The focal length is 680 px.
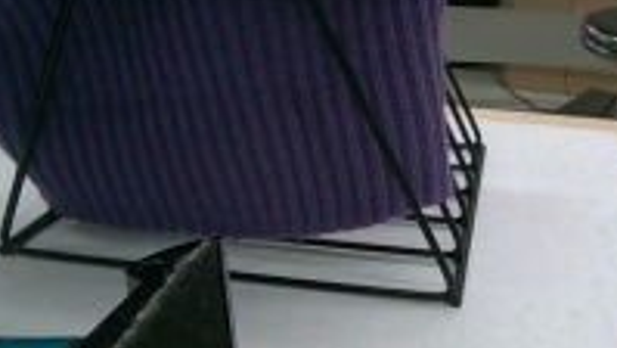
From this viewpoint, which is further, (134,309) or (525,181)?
(525,181)

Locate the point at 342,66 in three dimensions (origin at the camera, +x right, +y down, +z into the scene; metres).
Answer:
(0.012, -0.035, 0.228)

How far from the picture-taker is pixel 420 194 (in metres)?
0.26

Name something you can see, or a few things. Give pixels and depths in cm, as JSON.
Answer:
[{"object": "rack", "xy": [392, 262], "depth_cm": 28.1}]

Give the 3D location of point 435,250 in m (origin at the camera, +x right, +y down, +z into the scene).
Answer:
(0.047, 0.028, 0.243)

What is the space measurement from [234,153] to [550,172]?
18.7 cm

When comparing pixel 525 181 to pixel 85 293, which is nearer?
pixel 85 293

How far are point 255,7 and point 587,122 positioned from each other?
0.986 ft

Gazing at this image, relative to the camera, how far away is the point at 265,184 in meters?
0.26

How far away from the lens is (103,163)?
27.7cm

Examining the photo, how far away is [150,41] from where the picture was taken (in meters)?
0.24

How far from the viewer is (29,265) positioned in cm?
29.4

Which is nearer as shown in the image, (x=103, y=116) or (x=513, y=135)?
(x=103, y=116)

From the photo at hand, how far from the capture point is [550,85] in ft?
8.25

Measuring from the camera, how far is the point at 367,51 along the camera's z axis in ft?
0.78

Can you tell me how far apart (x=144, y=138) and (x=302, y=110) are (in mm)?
61

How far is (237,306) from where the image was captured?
259 millimetres
